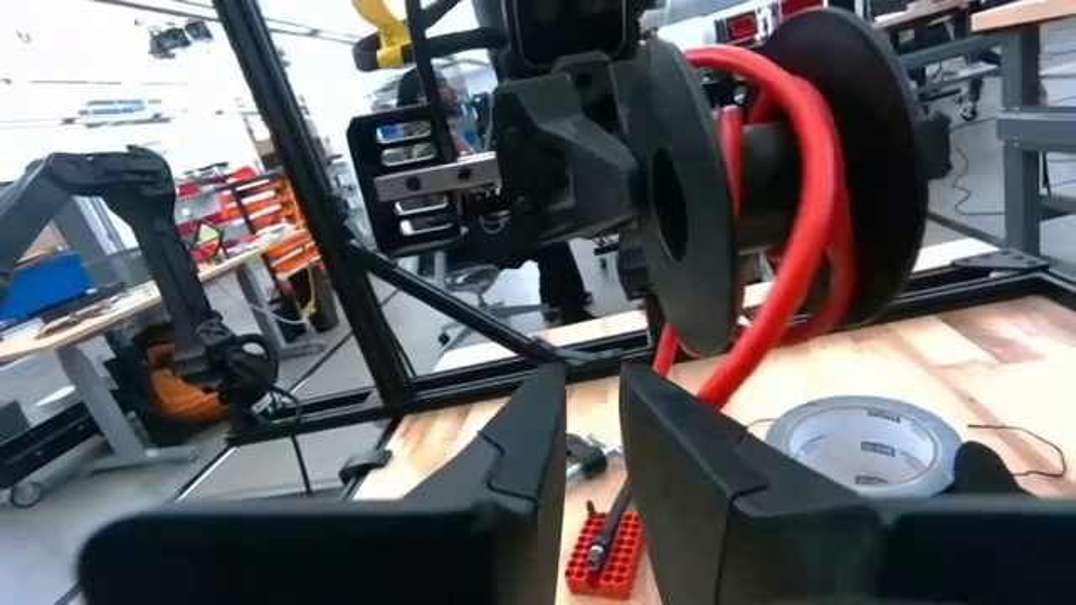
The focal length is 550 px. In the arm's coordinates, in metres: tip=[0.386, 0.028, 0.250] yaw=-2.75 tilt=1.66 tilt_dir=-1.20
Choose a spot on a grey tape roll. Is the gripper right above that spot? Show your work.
Grey tape roll: pixel (871, 442)
Spot straight below the gripper: below the picture
Offset right in the picture ≈ 0.170 m
Offset up in the picture ≈ 0.228 m
Picture right, in the arm's axes = (cos(yaw), sin(yaw)) = (cos(-2.75), sin(-2.75)) = (-0.924, -0.382)
Picture up, in the arm's axes = (-sin(yaw), cos(yaw)) = (0.382, -0.924)
Move = offset right × picture right + offset up × picture up = 0.170 × (-0.924, -0.382) + 0.228 × (0.382, -0.924) = (-0.070, -0.276) m
Goal = tip + move = (0.386, 0.028) + (-0.070, -0.276) = (0.316, -0.248) m
Distance to move = √((-0.070)² + (-0.276)²) = 0.285 m
Lined up (within 0.02 m)? 0.285 ≥ 0.02, so no
